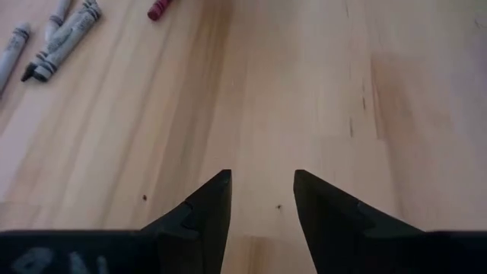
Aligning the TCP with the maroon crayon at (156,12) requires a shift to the left.
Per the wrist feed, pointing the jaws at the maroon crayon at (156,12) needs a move up.
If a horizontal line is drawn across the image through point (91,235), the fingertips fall above it.
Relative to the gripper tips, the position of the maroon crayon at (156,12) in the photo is higher.
